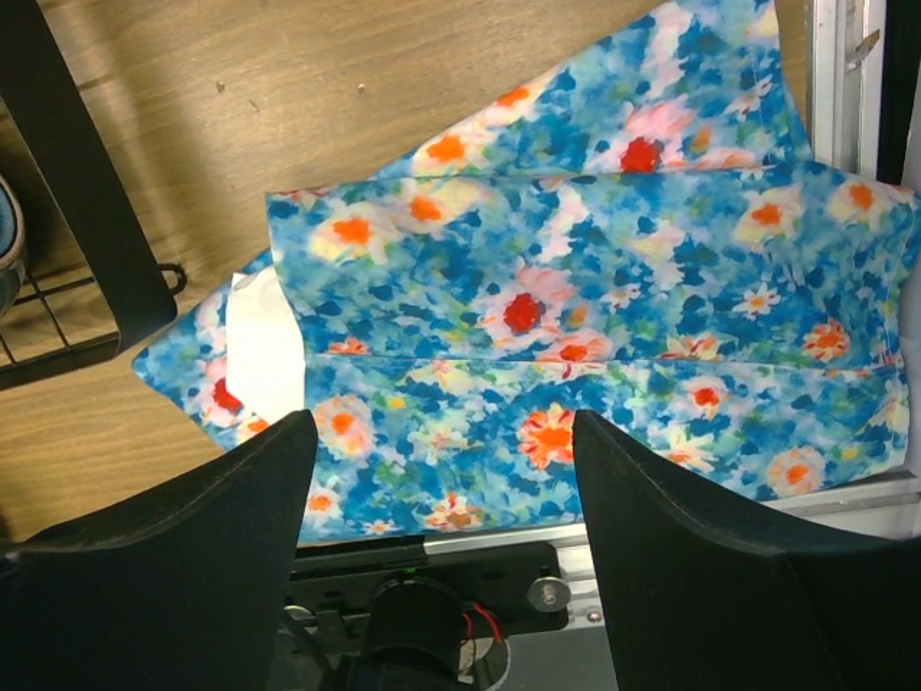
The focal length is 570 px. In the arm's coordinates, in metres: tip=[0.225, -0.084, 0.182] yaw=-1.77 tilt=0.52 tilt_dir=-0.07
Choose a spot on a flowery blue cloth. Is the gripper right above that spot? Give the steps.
Flowery blue cloth: at (593, 248)
Where the gripper would land: (472, 290)
Gap right in the image ≈ 0.061 m
Gap up in the image ≈ 0.017 m
Image right, in the arm's axes = (cos(yaw), sin(yaw)) = (cos(-1.77), sin(-1.77)) = (-0.198, -0.980)
Image up, in the arm's axes = (-sin(yaw), cos(yaw)) = (0.980, -0.198)
Move = gap right * image right + gap up * image up = 0.061 * (-0.198, -0.980) + 0.017 * (0.980, -0.198) = (0.005, -0.063) m
Target = tip + move = (0.225, -0.084) + (0.005, -0.063) = (0.230, -0.147) m
Distance to move = sqrt(0.005^2 + (-0.063)^2) = 0.063 m
Lined up (within 0.02 m)? 0.063 >= 0.02, so no
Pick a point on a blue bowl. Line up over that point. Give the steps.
Blue bowl: at (10, 215)
Where the gripper would land: (472, 290)
Gap right in the image ≈ -0.210 m
Gap up in the image ≈ 0.041 m
Image right, in the arm's axes = (cos(yaw), sin(yaw)) = (cos(-1.77), sin(-1.77)) = (-0.198, -0.980)
Image up, in the arm's axes = (-sin(yaw), cos(yaw)) = (0.980, -0.198)
Move = gap right * image right + gap up * image up = -0.210 * (-0.198, -0.980) + 0.041 * (0.980, -0.198) = (0.082, 0.198) m
Target = tip + move = (0.225, -0.084) + (0.082, 0.198) = (0.307, 0.114) m
Distance to move = sqrt(0.082^2 + 0.198^2) = 0.214 m
Already lined up (within 0.02 m)? 0.214 >= 0.02, so no
